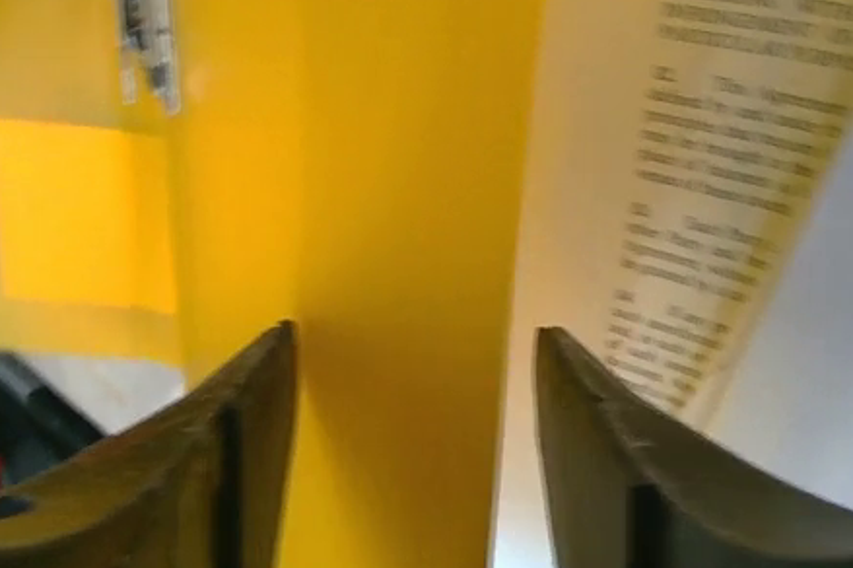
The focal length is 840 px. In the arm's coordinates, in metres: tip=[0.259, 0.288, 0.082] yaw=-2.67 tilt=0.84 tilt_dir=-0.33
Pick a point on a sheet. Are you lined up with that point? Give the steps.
Sheet: pixel (780, 45)
Going straight down, the gripper lands at: (587, 249)
Offset right in the image: about 0.039 m
Offset up in the image: about 0.050 m
Image right, in the arm's axes = (cos(yaw), sin(yaw)) = (cos(-2.67), sin(-2.67)) = (-0.891, -0.454)
Image up, in the arm's axes = (-sin(yaw), cos(yaw)) = (0.454, -0.891)
Move = offset right * image right + offset up * image up = 0.039 * (-0.891, -0.454) + 0.050 * (0.454, -0.891) = (-0.012, -0.062) m
Goal = tip + move = (0.259, 0.288) + (-0.012, -0.062) = (0.247, 0.226) m
Distance to move = sqrt((-0.012)^2 + (-0.062)^2) = 0.063 m
Lined up (within 0.02 m)? 0.063 >= 0.02, so no
